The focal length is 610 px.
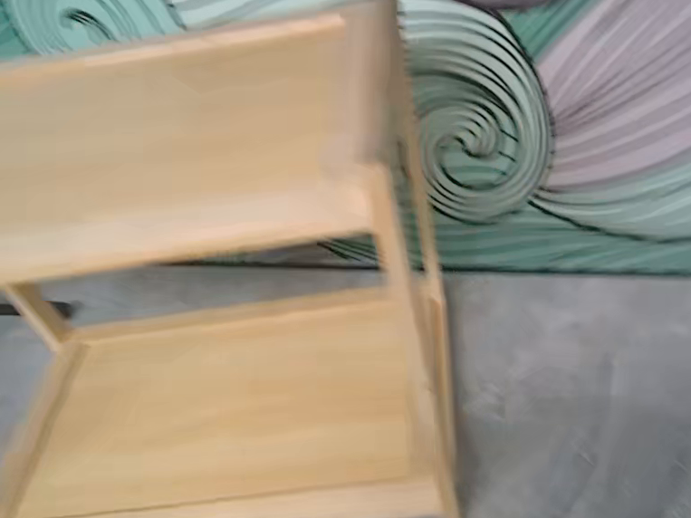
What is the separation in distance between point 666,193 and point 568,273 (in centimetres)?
9.3

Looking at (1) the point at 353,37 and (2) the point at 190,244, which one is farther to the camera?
(1) the point at 353,37

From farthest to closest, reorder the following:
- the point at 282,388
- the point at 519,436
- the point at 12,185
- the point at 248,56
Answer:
1. the point at 282,388
2. the point at 519,436
3. the point at 248,56
4. the point at 12,185

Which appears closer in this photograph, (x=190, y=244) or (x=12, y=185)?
(x=190, y=244)

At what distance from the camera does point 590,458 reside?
1.136ft

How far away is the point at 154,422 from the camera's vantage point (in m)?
0.416

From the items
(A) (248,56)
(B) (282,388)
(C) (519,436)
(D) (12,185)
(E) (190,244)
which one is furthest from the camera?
(B) (282,388)

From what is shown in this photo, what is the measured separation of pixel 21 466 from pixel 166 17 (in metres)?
0.300

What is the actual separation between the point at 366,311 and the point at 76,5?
28.6 cm

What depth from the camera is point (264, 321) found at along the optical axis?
46.4 cm

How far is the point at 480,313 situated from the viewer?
1.467 feet

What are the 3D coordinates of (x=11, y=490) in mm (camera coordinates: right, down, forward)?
(-208, 138, 395)

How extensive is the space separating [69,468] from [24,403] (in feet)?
0.334

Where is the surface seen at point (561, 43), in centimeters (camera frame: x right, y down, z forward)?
(14.4, -12.9, 40.8)

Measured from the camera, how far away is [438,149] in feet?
1.566

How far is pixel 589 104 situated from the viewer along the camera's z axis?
0.428m

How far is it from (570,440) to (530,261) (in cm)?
18.2

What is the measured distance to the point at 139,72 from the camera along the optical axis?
12.81 inches

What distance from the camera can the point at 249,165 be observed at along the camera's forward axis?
0.240 meters

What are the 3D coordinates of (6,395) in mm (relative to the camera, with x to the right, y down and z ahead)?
(-257, 101, 492)

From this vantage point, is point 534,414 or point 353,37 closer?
point 353,37

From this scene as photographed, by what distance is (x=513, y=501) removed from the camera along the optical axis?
338mm

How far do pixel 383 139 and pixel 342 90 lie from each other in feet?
0.128
